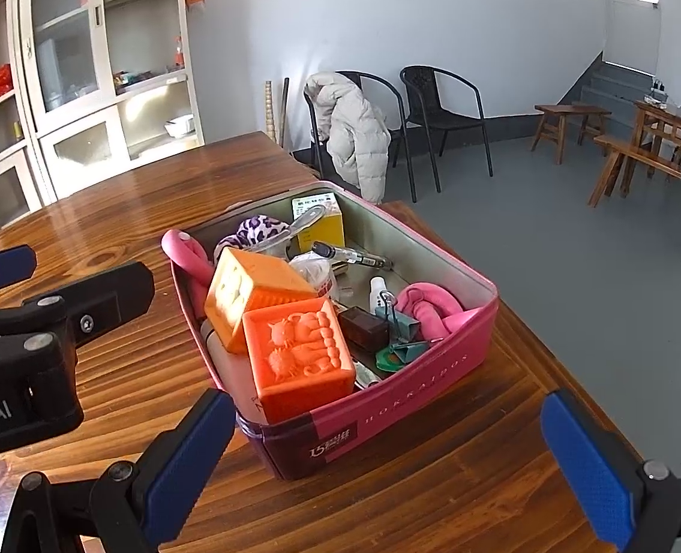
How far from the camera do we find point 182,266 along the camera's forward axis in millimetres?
292

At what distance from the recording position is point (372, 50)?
6.614 feet

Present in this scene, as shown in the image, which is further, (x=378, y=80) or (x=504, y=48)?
(x=504, y=48)

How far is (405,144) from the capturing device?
6.583ft

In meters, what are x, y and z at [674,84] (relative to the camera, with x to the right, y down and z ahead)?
(3.261, -2.007, 2.165)

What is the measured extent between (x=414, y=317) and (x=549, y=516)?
0.164 metres

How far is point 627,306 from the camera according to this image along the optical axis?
1198mm

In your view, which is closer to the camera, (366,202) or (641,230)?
(366,202)

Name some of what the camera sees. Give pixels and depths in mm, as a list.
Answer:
- pink tin (413, 403): 212 mm

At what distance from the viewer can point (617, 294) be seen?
4.135 ft

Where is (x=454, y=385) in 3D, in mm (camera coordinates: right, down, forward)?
(75, 74, 232)

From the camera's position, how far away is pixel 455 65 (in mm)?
2290

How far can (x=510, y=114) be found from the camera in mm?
2741

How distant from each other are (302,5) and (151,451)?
7.464 ft

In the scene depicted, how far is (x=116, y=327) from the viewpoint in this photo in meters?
0.112

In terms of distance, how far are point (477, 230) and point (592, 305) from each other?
701mm

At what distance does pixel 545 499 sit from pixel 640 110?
2.579 meters

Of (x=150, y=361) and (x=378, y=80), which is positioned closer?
(x=150, y=361)
